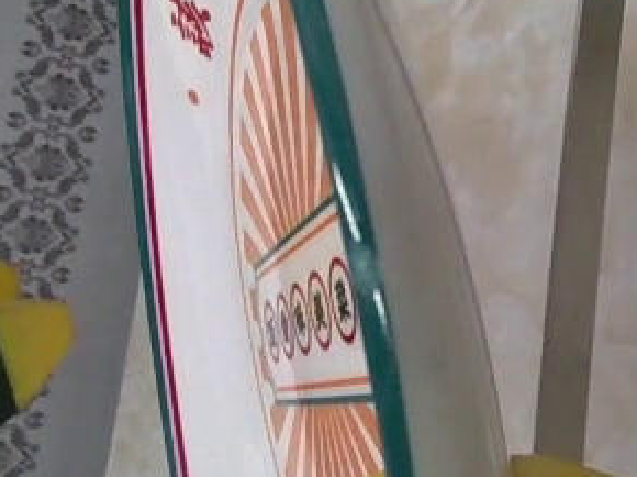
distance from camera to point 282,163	15.8cm
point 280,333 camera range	17.5cm
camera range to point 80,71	75.6cm
